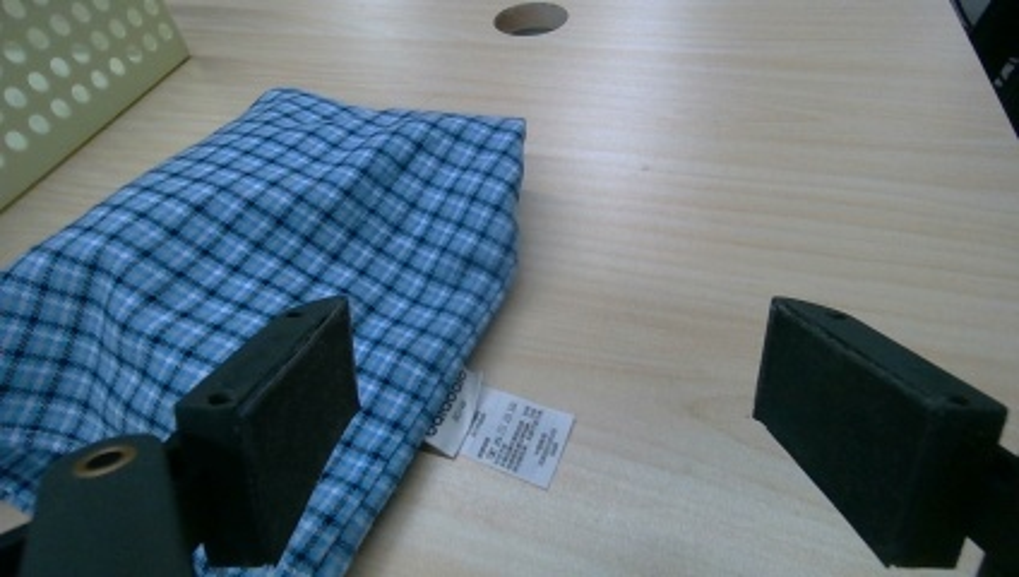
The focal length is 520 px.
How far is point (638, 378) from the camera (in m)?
0.18
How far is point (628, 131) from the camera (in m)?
0.26
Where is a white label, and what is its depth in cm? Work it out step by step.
Position in the image: (517, 436)
Edges: (475, 422), (561, 452)
Apparent size = sqrt((561 - 475)^2 + (452 - 422)^2) = 91 px
Real size: about 2.9 cm
Distance from the camera = focal length * real size / apparent size = 520 * 2.9 / 91 = 16.6 cm
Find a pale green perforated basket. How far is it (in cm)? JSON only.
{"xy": [90, 51], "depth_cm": 29.5}
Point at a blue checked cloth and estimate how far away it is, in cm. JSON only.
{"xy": [335, 198], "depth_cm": 18.7}
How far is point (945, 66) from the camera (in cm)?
27.2
